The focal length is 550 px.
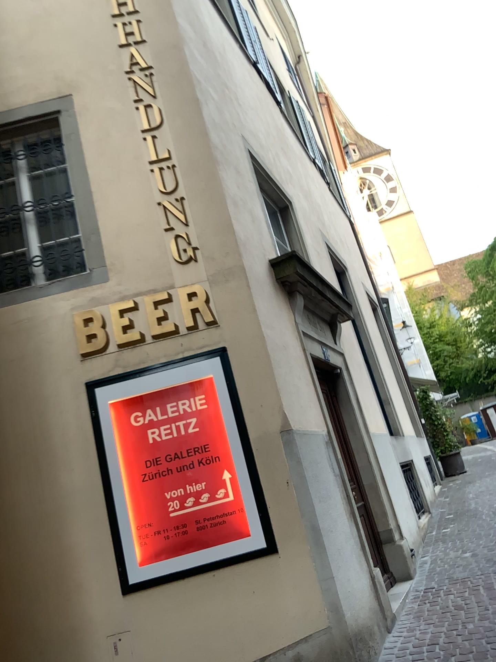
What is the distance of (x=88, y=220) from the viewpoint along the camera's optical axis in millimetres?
4445

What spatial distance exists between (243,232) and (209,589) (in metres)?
2.73

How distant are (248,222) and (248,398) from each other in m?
1.73

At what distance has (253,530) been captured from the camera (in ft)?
12.2

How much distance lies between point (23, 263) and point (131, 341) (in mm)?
1169

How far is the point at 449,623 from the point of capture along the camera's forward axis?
4156 millimetres

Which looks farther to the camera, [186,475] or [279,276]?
[279,276]

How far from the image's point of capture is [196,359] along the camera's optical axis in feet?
13.3

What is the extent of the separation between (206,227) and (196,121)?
3.56 feet

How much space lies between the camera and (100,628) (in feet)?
11.7

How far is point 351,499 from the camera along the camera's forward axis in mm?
4777

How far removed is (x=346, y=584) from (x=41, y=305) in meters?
3.03

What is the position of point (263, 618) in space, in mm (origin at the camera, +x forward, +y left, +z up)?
(3555, -93, -1849)

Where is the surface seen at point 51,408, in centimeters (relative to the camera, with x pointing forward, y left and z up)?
(398, 142, -57)

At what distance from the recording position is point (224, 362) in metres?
4.03

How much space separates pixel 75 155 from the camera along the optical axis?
181 inches

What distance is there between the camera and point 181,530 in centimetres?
380

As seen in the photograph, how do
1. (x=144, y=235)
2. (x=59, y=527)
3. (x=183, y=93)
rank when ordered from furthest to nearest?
(x=183, y=93), (x=144, y=235), (x=59, y=527)

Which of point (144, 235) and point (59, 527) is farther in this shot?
point (144, 235)

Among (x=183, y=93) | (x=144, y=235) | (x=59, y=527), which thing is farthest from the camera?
(x=183, y=93)

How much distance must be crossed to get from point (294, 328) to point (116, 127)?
2.30 m

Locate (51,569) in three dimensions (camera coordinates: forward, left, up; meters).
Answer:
(3.68, 1.31, -1.59)
